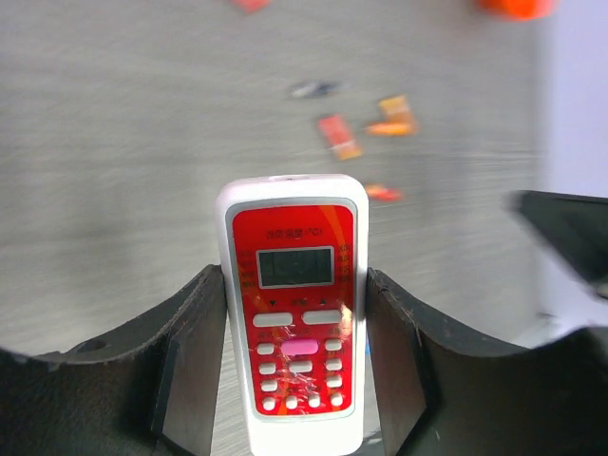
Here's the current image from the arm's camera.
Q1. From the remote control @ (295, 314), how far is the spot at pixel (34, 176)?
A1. ~163 mm

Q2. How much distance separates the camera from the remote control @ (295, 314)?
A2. ~141 mm

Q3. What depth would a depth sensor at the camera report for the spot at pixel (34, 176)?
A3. ~196 mm

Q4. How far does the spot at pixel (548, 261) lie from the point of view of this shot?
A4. ~654 mm

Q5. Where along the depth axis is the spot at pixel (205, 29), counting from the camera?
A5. ~252 mm

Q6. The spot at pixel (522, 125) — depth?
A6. ~572 mm

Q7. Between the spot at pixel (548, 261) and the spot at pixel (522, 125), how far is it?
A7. ~251 mm

